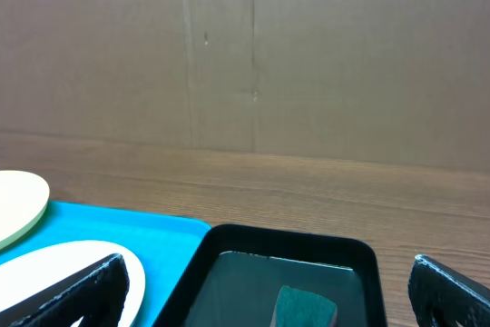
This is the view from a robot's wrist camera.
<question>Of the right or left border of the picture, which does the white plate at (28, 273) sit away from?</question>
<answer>right</answer>
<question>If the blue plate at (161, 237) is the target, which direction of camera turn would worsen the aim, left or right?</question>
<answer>right</answer>
